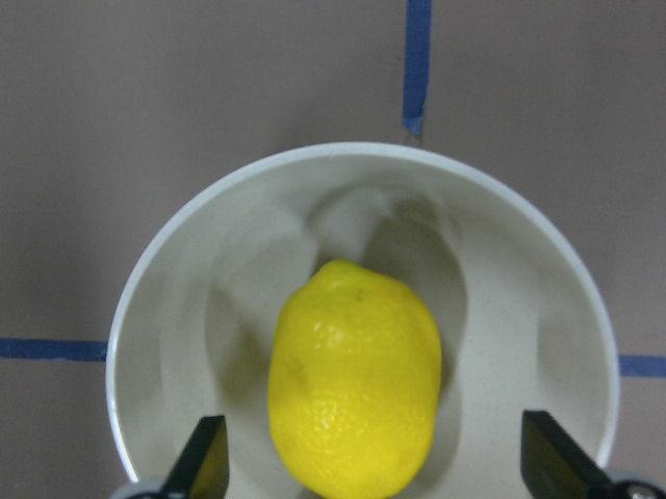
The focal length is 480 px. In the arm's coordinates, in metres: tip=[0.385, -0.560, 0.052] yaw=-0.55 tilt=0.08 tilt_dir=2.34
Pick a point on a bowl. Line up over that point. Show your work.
Bowl: pixel (510, 293)
Going straight down, the gripper lands at: (370, 423)
Gap right in the picture ≈ 0.054 m
Gap up in the picture ≈ 0.037 m
Picture right, in the arm's axes = (cos(yaw), sin(yaw)) = (cos(-0.55), sin(-0.55)) = (0.853, -0.523)
Picture up, in the arm's axes = (-sin(yaw), cos(yaw)) = (0.523, 0.853)
Move = gap right × picture right + gap up × picture up = 0.054 × (0.853, -0.523) + 0.037 × (0.523, 0.853) = (0.065, 0.003) m
Goal = tip + move = (0.385, -0.560) + (0.065, 0.003) = (0.450, -0.557) m
Distance to move = √(0.065² + 0.003²) = 0.065 m
Lined up to begin with (within 0.02 m)? 0.065 ≥ 0.02, so no
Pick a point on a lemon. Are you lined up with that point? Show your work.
Lemon: pixel (357, 358)
Going straight down, the gripper lands at: (370, 423)
Gap right in the picture ≈ -0.004 m
Gap up in the picture ≈ 0.023 m
Picture right, in the arm's axes = (cos(yaw), sin(yaw)) = (cos(-0.55), sin(-0.55)) = (0.853, -0.523)
Picture up, in the arm's axes = (-sin(yaw), cos(yaw)) = (0.523, 0.853)
Move = gap right × picture right + gap up × picture up = -0.004 × (0.853, -0.523) + 0.023 × (0.523, 0.853) = (0.009, 0.022) m
Goal = tip + move = (0.385, -0.560) + (0.009, 0.022) = (0.394, -0.538) m
Distance to move = √(0.009² + 0.022²) = 0.024 m
Lined up (within 0.02 m)? 0.024 ≥ 0.02, so no
